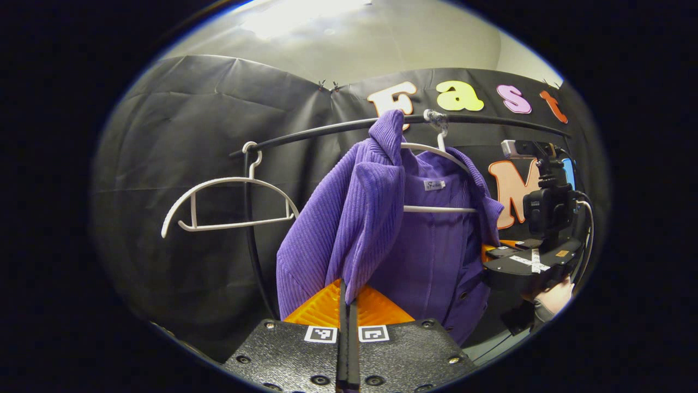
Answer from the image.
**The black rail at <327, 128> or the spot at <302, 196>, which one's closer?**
Of the spot at <302, 196> and the black rail at <327, 128>, the camera is closer to the black rail at <327, 128>.

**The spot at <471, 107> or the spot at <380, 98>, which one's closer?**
Of the spot at <380, 98> and the spot at <471, 107>, the camera is closer to the spot at <471, 107>.

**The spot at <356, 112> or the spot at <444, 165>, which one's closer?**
Of the spot at <444, 165> and the spot at <356, 112>, the camera is closer to the spot at <444, 165>.

